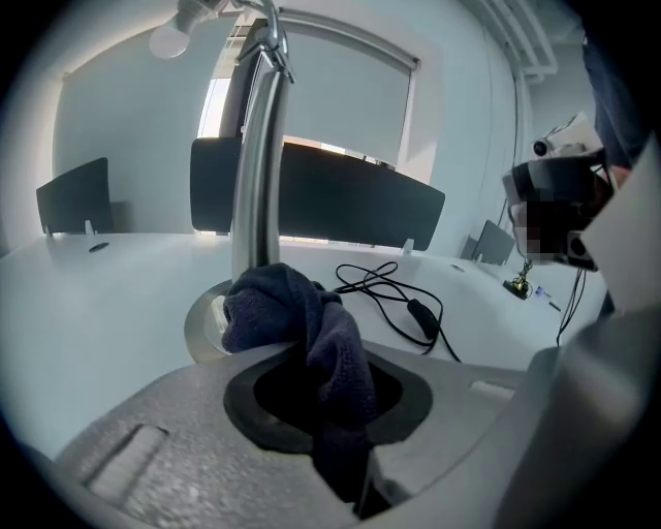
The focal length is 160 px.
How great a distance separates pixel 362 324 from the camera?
0.666ft

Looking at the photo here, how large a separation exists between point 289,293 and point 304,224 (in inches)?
13.13

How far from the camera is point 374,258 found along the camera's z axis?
44.1 centimetres

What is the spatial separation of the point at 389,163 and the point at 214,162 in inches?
28.95

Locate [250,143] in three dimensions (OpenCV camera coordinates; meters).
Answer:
(-0.050, -0.077, 0.079)

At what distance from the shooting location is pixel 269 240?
0.112m

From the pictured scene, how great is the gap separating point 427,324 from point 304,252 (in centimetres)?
31.0

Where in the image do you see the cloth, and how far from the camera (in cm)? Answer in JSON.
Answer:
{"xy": [314, 335], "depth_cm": 9.2}

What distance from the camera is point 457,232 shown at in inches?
28.24

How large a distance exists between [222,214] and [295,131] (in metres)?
0.457

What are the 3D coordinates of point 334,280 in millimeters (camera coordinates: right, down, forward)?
(10, 35, 296)

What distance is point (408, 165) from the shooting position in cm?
62.2

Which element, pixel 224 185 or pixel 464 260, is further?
pixel 464 260

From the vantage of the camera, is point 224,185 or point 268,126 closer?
point 268,126

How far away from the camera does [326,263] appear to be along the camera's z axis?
0.356 metres

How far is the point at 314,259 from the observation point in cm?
36.7

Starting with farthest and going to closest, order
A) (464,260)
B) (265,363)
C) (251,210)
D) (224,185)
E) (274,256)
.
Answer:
(464,260) → (224,185) → (274,256) → (251,210) → (265,363)

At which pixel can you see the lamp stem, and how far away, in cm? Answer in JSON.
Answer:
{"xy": [255, 176], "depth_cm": 8.8}

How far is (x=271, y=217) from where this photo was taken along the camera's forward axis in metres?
0.106
